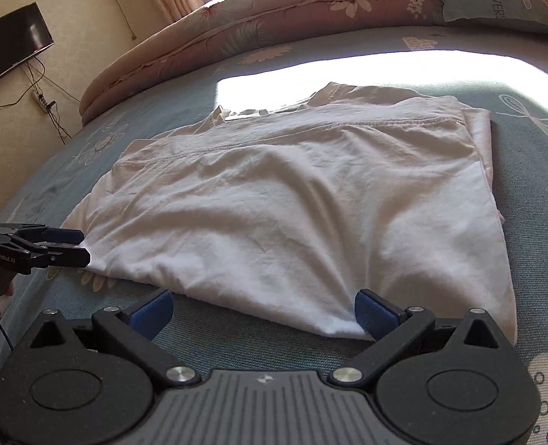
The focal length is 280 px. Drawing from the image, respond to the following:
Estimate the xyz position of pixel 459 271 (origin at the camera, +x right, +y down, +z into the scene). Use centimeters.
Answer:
(9.4, 2.4, 12.0)

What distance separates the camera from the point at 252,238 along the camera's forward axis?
19.8 cm

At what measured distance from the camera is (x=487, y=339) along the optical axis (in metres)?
0.06

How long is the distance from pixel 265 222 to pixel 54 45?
2303mm

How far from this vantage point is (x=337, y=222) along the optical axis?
178 mm

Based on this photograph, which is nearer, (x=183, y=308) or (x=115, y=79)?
(x=183, y=308)

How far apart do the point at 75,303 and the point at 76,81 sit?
6.989 feet

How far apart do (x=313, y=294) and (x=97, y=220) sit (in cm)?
29.4

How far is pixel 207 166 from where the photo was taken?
0.29 metres

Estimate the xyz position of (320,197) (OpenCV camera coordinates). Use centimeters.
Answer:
(3.2, -1.8, 19.5)

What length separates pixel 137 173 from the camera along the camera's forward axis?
1.172 feet

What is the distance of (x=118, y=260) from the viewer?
0.23 meters

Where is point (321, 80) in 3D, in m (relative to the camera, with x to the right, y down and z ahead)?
(0.072, -0.214, 0.386)

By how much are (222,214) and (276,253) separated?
0.212ft

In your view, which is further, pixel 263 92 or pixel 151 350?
pixel 263 92

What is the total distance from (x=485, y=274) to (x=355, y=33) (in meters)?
0.72

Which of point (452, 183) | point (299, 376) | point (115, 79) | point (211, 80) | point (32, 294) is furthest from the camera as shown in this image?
point (115, 79)

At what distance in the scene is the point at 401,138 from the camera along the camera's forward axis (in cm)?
21.0

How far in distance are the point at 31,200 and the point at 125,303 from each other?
0.73 meters

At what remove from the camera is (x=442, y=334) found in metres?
0.07

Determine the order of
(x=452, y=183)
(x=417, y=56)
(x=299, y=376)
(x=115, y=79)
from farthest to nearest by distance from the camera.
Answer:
(x=115, y=79) → (x=417, y=56) → (x=452, y=183) → (x=299, y=376)

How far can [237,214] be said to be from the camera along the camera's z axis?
0.714ft

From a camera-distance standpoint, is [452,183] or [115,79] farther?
[115,79]
